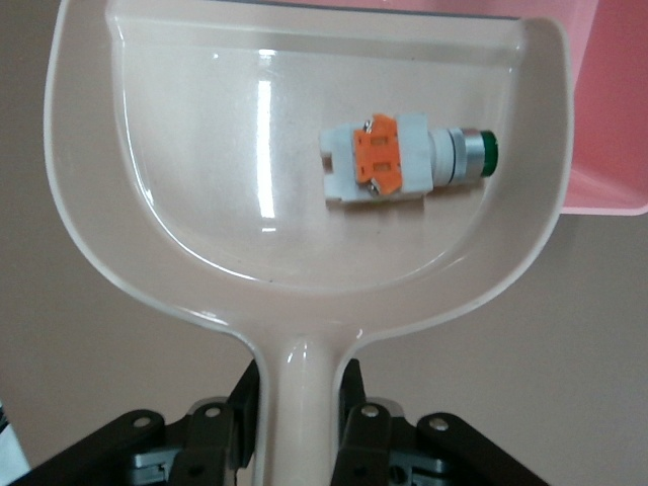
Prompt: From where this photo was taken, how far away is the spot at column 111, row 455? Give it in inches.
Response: approx. 3.8 in

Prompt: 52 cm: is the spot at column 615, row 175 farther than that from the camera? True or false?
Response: false

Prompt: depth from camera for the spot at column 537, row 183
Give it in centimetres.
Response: approx. 17.8 cm

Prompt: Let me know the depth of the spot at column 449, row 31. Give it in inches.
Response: approx. 8.0 in

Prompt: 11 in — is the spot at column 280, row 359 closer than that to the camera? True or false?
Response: true

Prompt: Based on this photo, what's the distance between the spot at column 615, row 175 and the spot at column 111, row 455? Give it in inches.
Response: approx. 12.3 in

